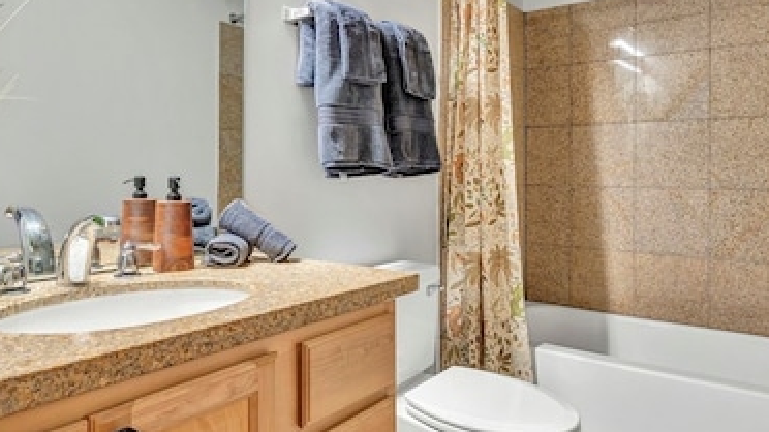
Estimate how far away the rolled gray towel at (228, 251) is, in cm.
128.1
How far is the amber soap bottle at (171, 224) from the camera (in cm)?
121.2
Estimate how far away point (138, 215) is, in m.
1.221
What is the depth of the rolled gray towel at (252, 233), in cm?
135.1
